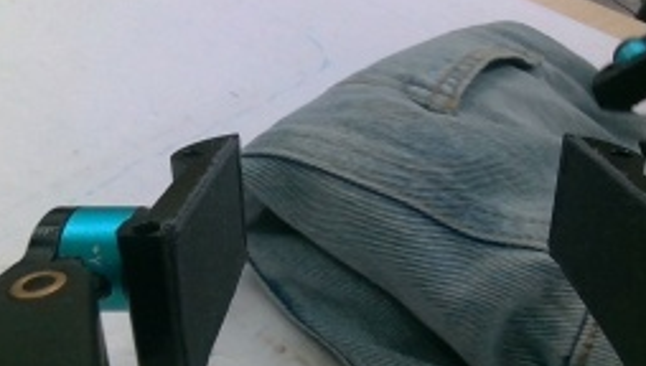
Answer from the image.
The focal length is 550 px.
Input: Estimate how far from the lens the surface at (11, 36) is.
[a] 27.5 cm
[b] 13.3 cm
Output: [a] 27.5 cm
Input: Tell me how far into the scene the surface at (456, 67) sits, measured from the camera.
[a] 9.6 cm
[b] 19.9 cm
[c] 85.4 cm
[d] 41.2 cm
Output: [b] 19.9 cm
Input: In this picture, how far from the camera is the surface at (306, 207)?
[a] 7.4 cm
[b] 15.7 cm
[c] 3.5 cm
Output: [b] 15.7 cm
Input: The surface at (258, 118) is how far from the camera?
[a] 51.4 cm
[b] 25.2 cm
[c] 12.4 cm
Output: [b] 25.2 cm
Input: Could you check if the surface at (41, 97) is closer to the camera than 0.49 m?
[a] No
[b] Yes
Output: [b] Yes
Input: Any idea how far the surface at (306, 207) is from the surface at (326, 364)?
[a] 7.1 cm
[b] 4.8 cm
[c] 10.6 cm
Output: [b] 4.8 cm
